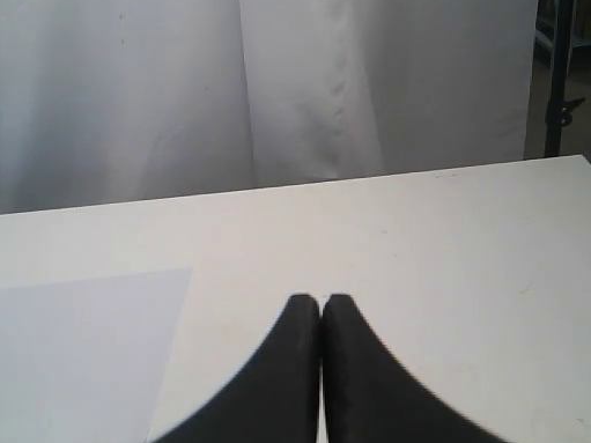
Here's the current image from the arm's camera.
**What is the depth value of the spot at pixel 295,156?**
Approximately 82.2 centimeters.

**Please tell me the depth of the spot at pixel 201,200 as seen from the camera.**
Approximately 66.8 centimeters.

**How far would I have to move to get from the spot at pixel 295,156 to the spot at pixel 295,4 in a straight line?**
Approximately 20.8 centimeters.

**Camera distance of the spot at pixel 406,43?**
Approximately 81.0 centimeters.

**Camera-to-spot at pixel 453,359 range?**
Approximately 42.2 centimeters.

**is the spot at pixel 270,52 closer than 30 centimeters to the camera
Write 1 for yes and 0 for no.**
0

